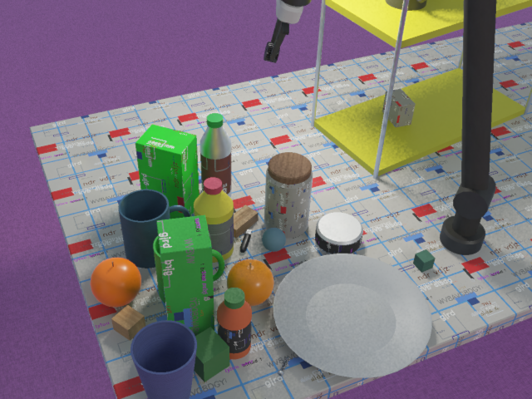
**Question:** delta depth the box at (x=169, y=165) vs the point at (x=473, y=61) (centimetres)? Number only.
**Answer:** 17.1

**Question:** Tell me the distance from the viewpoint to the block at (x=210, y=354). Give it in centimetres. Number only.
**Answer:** 96.3

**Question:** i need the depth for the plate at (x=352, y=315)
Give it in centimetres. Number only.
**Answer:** 108.0

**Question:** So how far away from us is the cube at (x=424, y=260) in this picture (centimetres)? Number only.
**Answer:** 115.0

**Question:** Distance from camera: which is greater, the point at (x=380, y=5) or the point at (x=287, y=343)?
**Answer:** point at (x=380, y=5)

